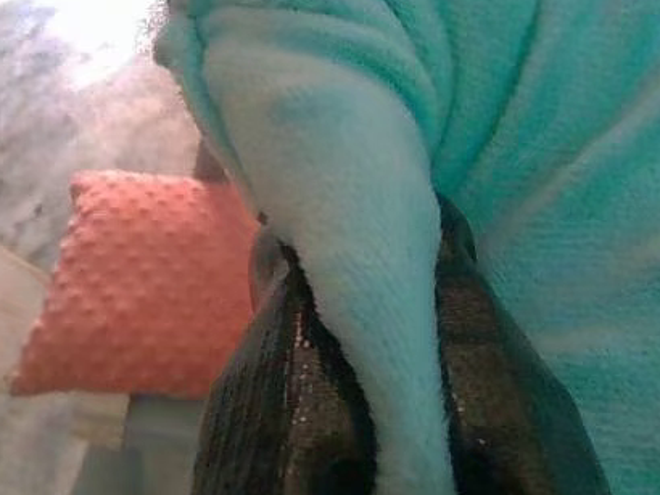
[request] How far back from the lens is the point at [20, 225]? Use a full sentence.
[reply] The distance from the camera to the point at [20, 225] is 104.5 centimetres.
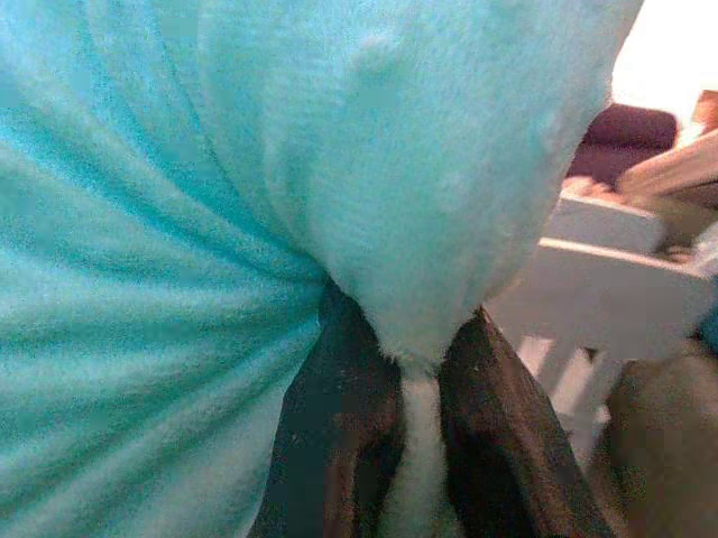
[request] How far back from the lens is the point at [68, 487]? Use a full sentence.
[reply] The distance from the camera to the point at [68, 487] is 8.2 centimetres.
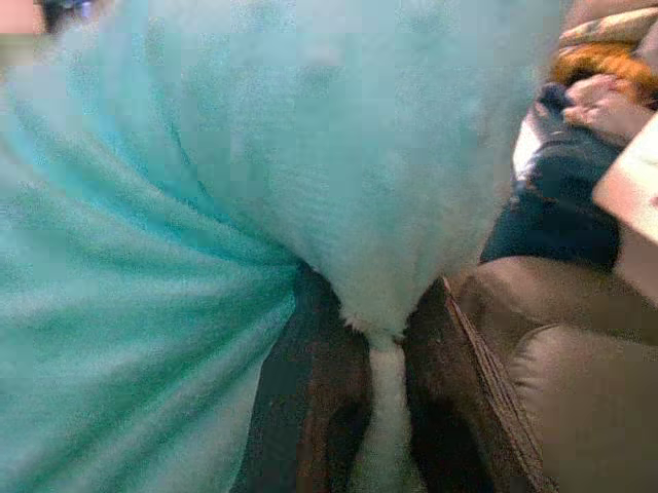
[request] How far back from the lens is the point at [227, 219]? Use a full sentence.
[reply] The distance from the camera to the point at [227, 219] is 9.0 centimetres.
